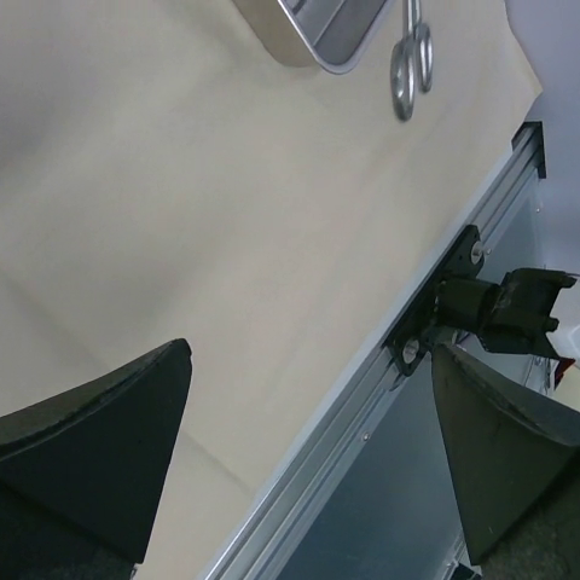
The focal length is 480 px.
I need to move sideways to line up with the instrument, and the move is 7.3 cm right.
